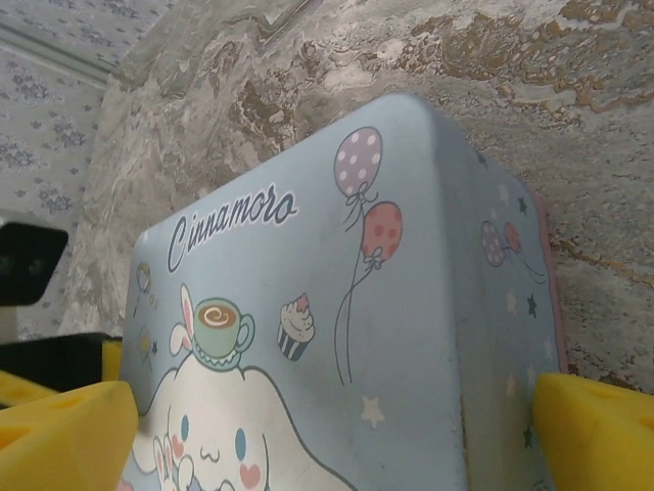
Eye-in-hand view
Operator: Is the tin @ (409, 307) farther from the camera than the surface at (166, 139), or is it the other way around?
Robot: The surface at (166, 139), it's more distant.
